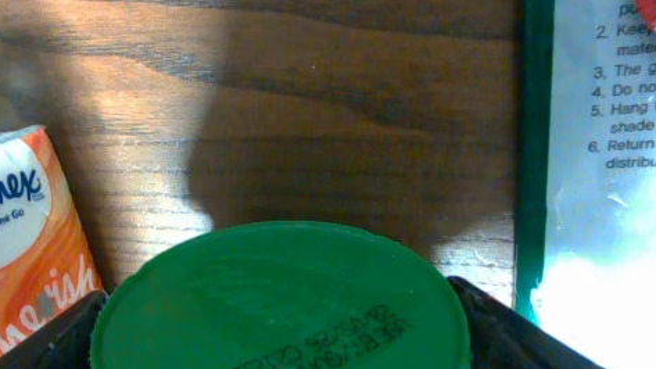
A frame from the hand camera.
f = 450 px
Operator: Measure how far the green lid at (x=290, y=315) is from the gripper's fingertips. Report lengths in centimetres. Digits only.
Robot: 2.3
